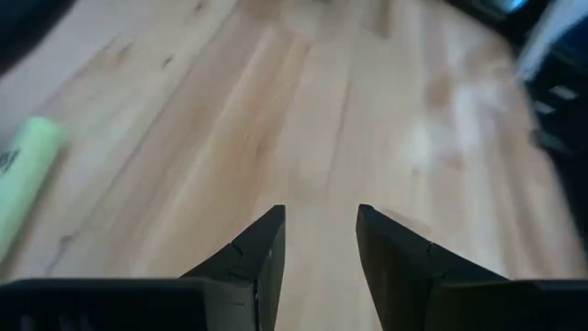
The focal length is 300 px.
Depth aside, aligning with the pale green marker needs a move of 5.7 in to the left and 0.4 in up.
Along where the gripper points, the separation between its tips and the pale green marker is 1.7 in.
